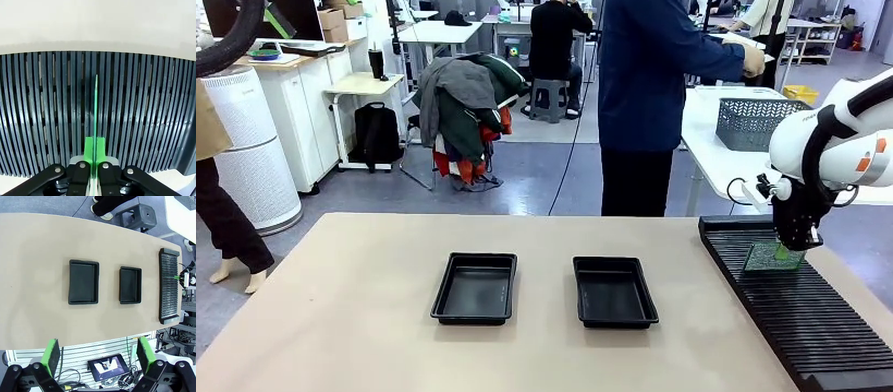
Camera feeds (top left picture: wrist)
Operator: From this vantage point, how far off is the slotted rack @ x=15, y=117?
Robot: Approximately 17.8 centimetres.
Operator: What is the depth value of pixel x=35, y=159?
Robot: Approximately 20.0 centimetres.
Operator: Is pixel x=124, y=164 nearer to the point the photo was taken from than pixel x=105, y=177?
Robot: Nope.
Operator: Is the distance from the camera to pixel x=158, y=160 smaller than the distance from the camera to pixel x=130, y=168?
Robot: Nope.
Operator: What's the camera depth reading for pixel x=132, y=151?
Robot: Approximately 21.3 centimetres.
Operator: Distance from pixel x=66, y=133 to pixel x=35, y=159?
Robot: Approximately 6.4 centimetres.
Operator: Tell me the distance between the camera and pixel x=66, y=133.
Robot: Approximately 19.3 centimetres.
